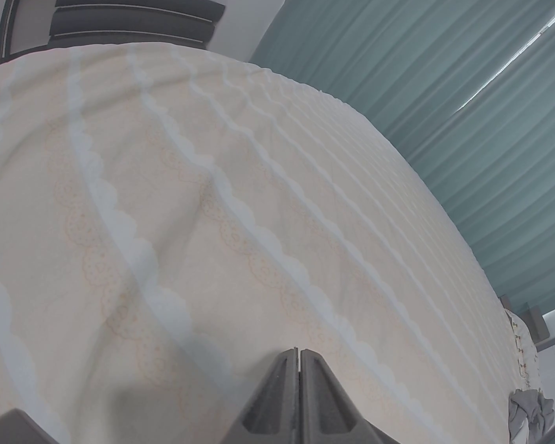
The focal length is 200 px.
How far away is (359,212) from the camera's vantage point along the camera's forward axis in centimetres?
24.6

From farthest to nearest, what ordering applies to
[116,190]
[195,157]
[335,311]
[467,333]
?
[467,333] → [195,157] → [335,311] → [116,190]

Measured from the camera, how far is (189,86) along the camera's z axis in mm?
219

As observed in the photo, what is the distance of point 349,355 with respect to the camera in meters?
0.116

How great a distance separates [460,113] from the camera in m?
0.899

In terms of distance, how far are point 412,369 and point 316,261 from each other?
141mm

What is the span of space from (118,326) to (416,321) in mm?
258

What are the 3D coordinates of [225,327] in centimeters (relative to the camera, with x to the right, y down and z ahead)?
(-2.7, 5.3, 9.3)

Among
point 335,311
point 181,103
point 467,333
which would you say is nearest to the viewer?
point 335,311

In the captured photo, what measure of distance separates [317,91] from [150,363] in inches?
31.11

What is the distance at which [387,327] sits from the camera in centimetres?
15.0

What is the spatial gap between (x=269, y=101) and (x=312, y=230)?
0.857 ft

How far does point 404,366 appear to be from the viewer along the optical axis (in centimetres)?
13.2

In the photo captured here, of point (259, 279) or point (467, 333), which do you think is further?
point (467, 333)

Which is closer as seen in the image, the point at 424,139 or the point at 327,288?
the point at 327,288

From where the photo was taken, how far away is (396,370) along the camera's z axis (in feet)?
0.410

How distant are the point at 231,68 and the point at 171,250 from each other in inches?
14.86

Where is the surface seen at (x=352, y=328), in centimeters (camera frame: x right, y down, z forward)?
(5.5, 7.8, 13.2)

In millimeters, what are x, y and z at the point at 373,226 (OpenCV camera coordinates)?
(125, 3, 248)

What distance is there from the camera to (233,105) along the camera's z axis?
24.4 centimetres

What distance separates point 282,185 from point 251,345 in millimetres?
139

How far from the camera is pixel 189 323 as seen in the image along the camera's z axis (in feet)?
0.283

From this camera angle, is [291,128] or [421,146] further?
[421,146]
